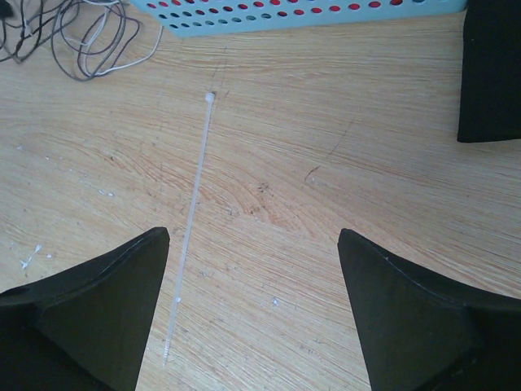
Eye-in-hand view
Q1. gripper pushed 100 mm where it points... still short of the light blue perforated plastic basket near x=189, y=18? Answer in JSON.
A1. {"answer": true}

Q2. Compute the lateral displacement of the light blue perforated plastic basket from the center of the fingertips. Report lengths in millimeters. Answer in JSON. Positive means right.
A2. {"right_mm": -63}

